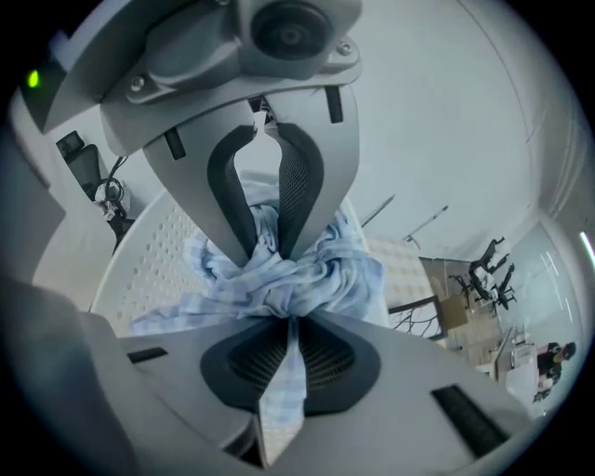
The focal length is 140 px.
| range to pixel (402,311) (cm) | 29.0 |
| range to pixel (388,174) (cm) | 71.9 |
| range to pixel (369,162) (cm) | 67.6 |
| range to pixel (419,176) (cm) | 69.6 |
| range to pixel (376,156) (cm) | 64.6 |
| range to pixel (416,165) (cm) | 64.7 |
